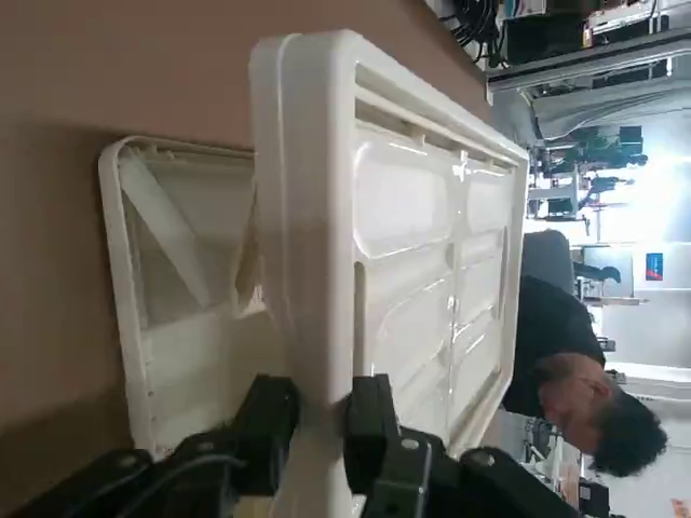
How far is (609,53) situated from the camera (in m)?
0.958

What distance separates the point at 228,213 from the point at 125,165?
0.081 meters

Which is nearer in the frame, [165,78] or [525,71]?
[165,78]

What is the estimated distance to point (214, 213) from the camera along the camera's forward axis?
0.910ft

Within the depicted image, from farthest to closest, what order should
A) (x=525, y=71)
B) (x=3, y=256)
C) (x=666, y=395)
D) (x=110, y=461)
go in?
(x=666, y=395)
(x=525, y=71)
(x=3, y=256)
(x=110, y=461)

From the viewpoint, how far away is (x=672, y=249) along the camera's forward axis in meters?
5.700

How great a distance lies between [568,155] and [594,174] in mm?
485

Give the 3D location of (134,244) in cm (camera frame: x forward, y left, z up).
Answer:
(22.6, 11.7, 1.0)

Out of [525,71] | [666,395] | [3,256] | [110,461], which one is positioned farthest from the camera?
[666,395]

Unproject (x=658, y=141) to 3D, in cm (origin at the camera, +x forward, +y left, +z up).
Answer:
(589.7, -440.7, 173.5)

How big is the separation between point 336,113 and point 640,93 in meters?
7.797

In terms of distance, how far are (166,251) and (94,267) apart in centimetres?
4.1

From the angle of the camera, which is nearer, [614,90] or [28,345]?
[28,345]

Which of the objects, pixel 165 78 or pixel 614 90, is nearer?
pixel 165 78

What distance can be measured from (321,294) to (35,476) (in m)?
0.175

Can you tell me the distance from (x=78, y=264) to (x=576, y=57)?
3.754ft

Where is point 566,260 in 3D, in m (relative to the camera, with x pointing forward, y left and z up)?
(1.497, -0.783, 0.010)

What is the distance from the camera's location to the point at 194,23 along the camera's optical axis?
268mm

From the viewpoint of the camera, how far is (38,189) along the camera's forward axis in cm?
19.0

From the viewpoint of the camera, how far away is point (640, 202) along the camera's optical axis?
5.869m

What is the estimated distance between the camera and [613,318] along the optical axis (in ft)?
19.674

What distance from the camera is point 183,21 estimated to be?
0.852 feet

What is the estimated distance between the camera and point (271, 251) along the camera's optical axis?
121 millimetres
